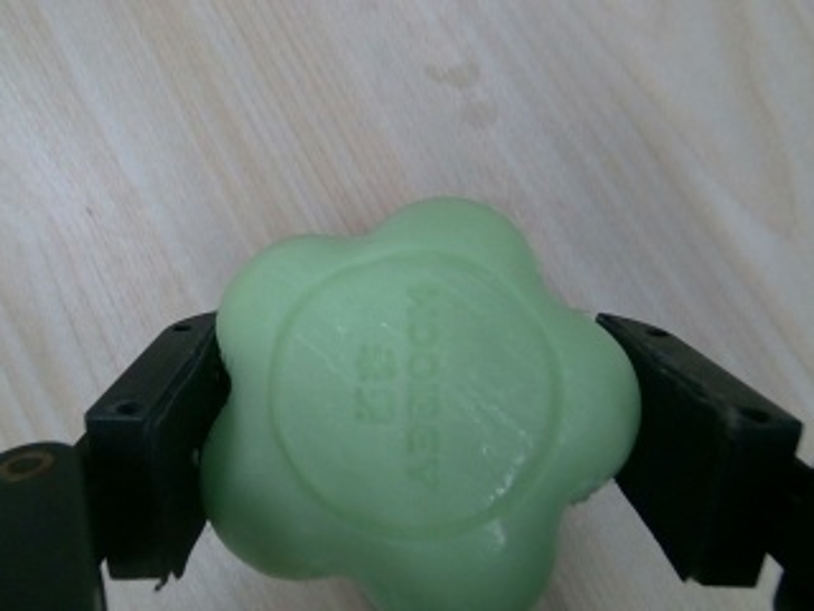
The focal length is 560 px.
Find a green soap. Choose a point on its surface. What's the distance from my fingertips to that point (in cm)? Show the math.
Where the fingertips would meet: at (398, 337), depth ≈ 11.2 cm
Green soap: at (433, 411), depth ≈ 6.8 cm
Ahead = object depth - fingertip depth = 6.8 - 11.2 = -4.4 cm
Right of the fingertips ≈ 0.1 cm
Down from the fingertips ≈ 0.7 cm
Distance = √(ahead² + right² + down²) = √((-4.4)² + 0.1² + 0.7²) = 4.5 cm
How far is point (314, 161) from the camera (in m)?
0.13
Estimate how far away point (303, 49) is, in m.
0.13
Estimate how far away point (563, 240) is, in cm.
13.1
